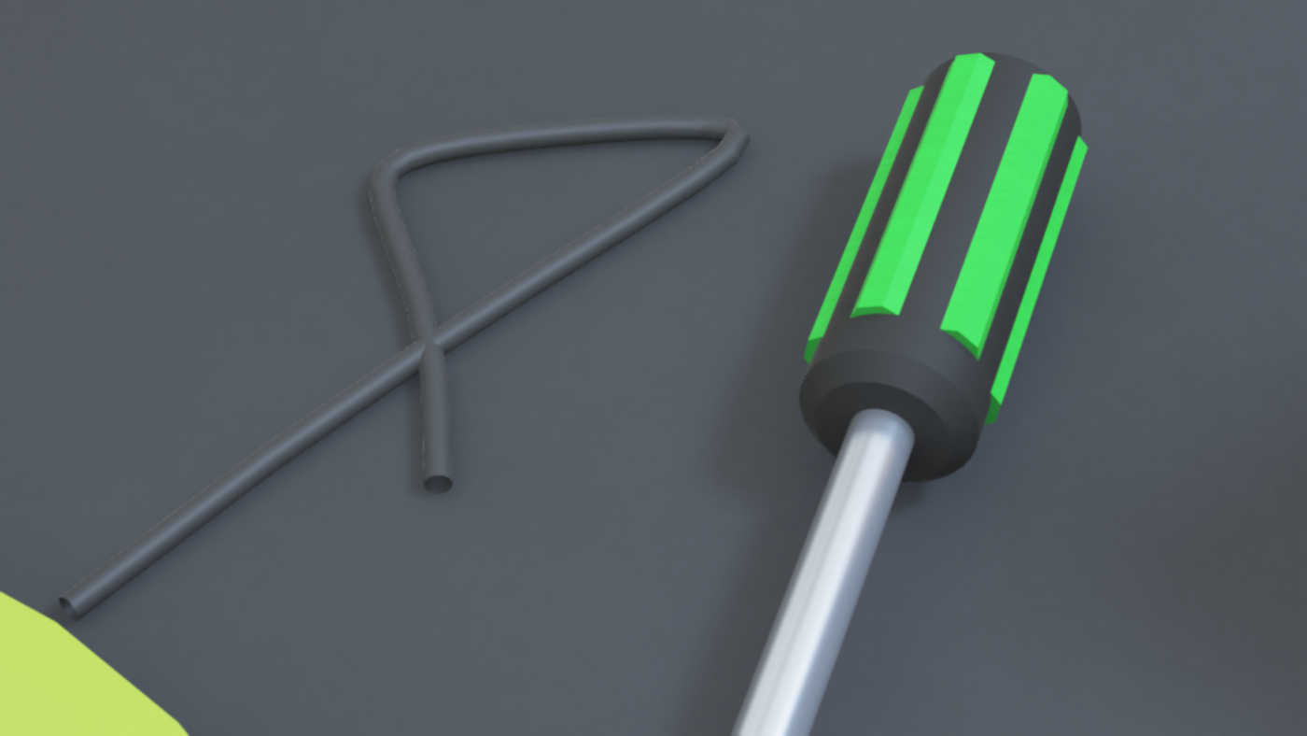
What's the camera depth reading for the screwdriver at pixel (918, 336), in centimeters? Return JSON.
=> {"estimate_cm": 38.1}
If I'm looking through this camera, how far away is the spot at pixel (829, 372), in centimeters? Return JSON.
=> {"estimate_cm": 38.3}
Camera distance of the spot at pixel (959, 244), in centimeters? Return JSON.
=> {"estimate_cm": 39.4}
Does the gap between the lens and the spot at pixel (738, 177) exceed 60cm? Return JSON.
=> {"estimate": false}
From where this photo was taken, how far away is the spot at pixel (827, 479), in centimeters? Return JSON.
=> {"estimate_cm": 39.8}
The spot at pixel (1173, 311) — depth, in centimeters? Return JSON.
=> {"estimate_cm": 42.1}
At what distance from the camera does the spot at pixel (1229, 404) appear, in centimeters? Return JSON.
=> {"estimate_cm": 40.8}
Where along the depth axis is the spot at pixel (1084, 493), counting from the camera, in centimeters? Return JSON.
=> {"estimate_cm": 39.7}
